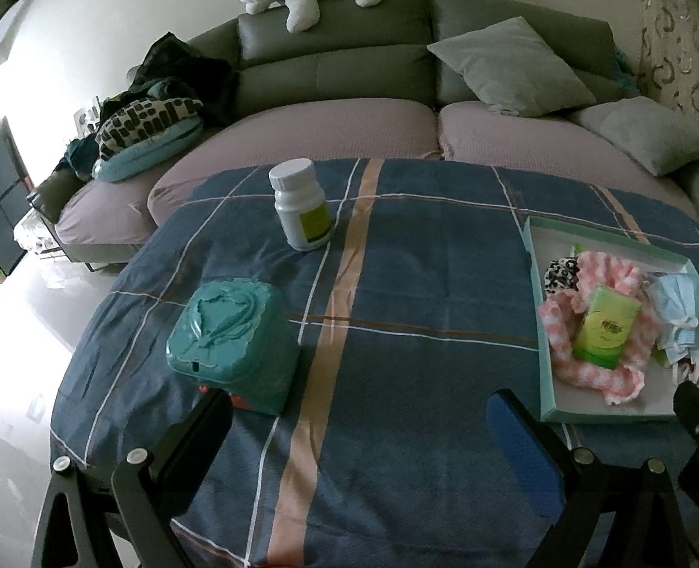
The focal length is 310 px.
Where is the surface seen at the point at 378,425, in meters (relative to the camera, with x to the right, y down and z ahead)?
(0.021, 0.104, 0.207)

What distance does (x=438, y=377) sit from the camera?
8.97 inches

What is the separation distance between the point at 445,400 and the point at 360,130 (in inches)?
24.31

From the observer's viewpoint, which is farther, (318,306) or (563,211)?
(563,211)

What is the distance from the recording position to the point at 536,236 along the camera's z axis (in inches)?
12.52

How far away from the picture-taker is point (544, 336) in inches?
8.37

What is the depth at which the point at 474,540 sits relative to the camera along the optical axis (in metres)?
0.134

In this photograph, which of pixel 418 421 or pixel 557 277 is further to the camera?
pixel 557 277

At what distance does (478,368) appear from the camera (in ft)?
0.746

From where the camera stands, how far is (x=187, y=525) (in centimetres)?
15.5

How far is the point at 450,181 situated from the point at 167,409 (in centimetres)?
46.1

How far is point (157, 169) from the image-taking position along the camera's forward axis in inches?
31.42

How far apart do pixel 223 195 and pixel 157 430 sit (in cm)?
38.8

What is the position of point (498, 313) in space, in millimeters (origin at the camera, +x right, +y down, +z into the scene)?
(139, 26, 260)

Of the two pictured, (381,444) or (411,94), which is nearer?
(381,444)

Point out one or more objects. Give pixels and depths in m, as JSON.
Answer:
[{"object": "spotted scrunchie", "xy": [561, 273], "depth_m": 0.227}, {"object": "white pill bottle", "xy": [302, 206], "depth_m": 0.324}, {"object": "green tissue pack", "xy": [606, 328], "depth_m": 0.181}, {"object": "pink-and-white knitted cloth", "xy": [603, 375], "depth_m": 0.180}, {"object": "shallow green-rimmed tray", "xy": [543, 355], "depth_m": 0.207}, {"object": "teal wipes box", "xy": [232, 337], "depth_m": 0.184}]

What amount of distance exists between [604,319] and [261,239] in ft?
1.274

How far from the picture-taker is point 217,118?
3.177 ft
